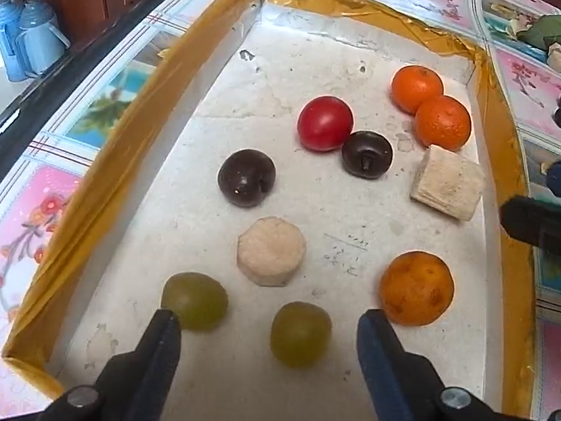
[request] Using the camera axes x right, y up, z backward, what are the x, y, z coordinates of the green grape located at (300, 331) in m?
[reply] (0.012, -0.044, -0.145)
